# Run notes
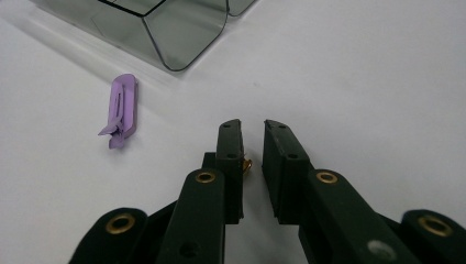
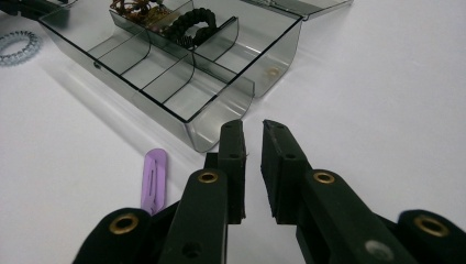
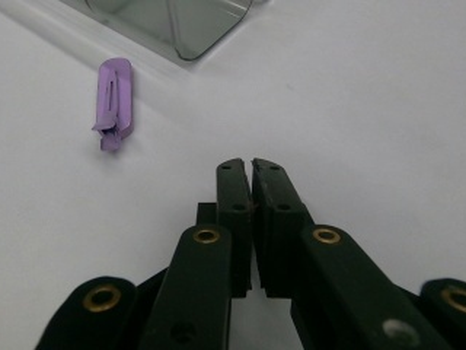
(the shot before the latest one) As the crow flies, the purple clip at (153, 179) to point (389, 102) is 182 mm.
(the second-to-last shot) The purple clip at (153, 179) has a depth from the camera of 153 mm.
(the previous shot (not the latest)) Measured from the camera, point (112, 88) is 203 mm away.
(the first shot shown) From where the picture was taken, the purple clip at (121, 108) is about 135 mm away.
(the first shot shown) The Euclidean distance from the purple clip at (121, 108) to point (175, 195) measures 60 mm.
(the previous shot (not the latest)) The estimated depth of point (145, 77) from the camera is 214 mm.
